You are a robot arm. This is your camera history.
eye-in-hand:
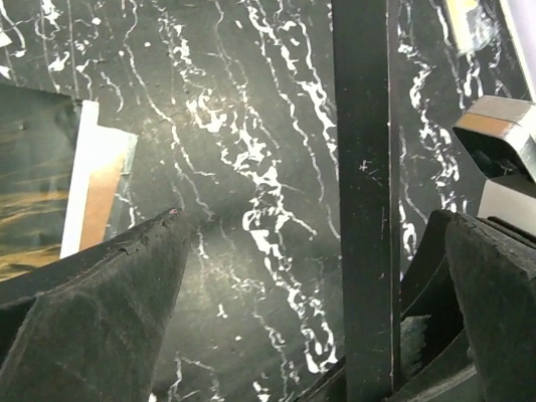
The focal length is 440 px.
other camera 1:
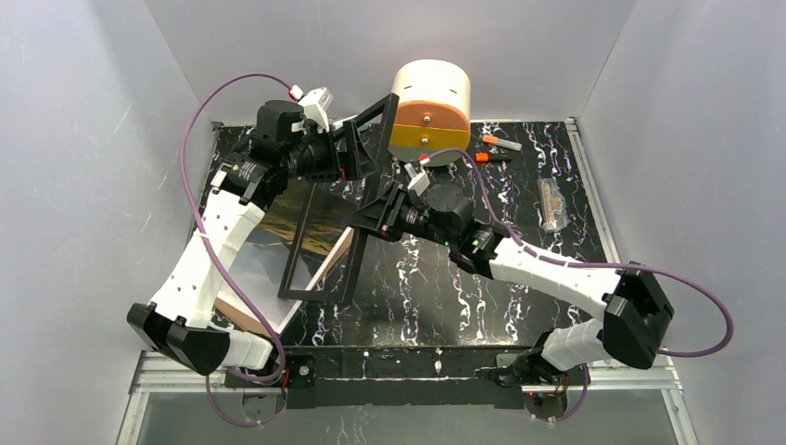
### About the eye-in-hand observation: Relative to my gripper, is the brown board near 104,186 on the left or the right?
left

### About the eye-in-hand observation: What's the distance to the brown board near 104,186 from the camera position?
15.8 inches

